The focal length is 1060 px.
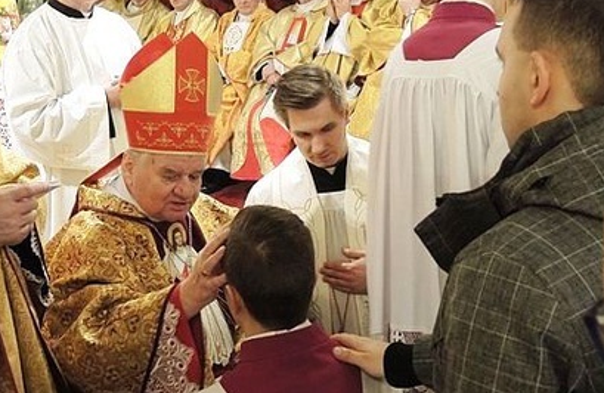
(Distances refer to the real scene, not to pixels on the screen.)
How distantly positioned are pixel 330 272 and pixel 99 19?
8.82 ft

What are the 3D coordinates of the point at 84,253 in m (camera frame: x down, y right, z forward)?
(0.15, -0.57, 2.79)

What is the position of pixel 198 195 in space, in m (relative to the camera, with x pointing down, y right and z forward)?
(0.00, -0.30, 3.11)

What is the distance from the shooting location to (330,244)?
339 cm

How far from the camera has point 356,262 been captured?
321cm

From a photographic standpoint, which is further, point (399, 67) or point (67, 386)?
point (399, 67)

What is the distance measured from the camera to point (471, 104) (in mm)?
3391

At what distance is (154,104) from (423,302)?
3.66 feet

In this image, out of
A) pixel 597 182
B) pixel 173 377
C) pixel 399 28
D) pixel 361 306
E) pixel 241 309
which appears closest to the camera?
pixel 597 182

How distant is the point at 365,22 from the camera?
790 cm

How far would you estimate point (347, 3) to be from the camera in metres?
8.06

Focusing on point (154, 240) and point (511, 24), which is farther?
point (154, 240)

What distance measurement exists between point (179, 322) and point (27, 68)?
2.70 meters

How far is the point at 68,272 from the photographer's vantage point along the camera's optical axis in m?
2.80

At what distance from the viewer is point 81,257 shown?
279 cm

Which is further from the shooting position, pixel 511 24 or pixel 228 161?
pixel 228 161

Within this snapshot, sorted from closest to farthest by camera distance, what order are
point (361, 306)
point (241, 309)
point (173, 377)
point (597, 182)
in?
point (597, 182) < point (241, 309) < point (173, 377) < point (361, 306)

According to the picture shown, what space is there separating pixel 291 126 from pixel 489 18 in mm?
763

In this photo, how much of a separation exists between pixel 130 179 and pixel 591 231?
174cm

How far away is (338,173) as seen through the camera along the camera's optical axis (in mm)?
3422

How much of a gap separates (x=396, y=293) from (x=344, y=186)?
15.3 inches

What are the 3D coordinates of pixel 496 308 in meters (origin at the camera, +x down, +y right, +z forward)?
(0.15, 0.26, 1.41)

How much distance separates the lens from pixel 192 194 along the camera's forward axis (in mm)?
2914
